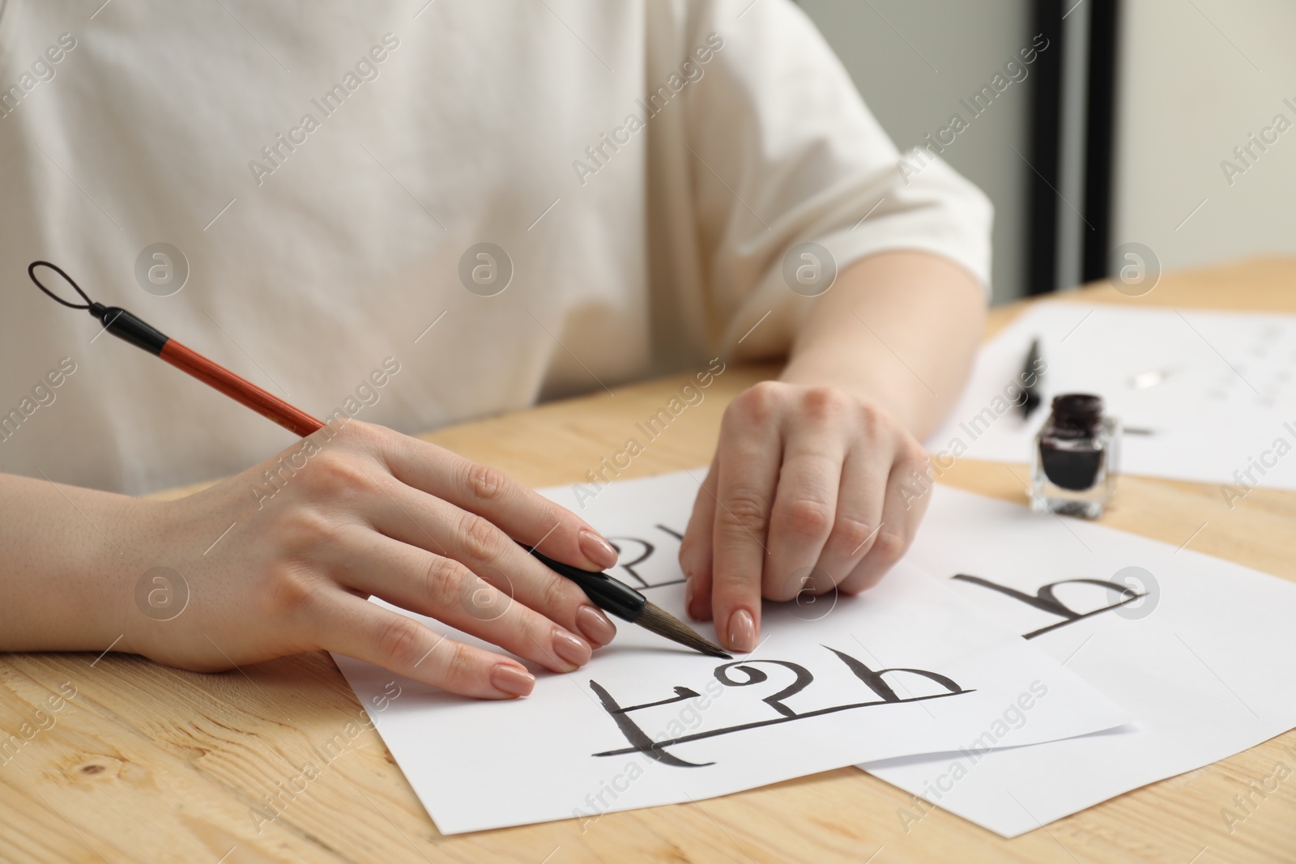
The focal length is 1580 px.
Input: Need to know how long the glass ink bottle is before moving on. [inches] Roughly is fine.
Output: 2 inches
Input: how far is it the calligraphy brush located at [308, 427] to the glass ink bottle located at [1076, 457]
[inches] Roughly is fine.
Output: 12 inches
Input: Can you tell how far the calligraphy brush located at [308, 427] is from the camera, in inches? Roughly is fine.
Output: 23 inches
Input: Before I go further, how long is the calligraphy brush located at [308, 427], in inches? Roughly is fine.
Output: 12 inches
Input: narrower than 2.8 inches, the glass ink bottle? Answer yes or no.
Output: yes
